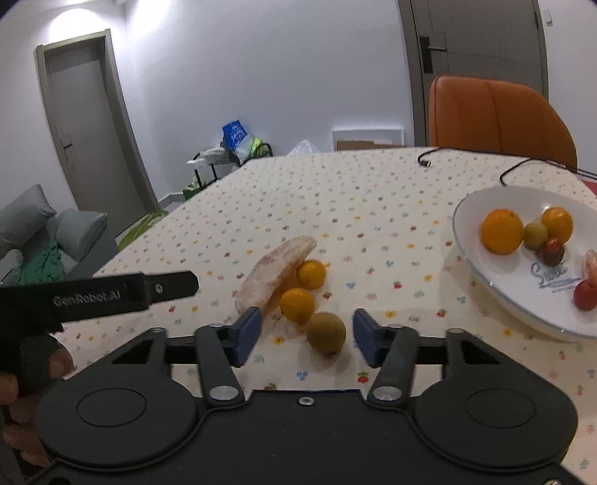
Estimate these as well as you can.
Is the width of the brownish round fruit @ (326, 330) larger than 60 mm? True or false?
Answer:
False.
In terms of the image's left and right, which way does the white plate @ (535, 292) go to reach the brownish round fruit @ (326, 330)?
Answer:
Left.
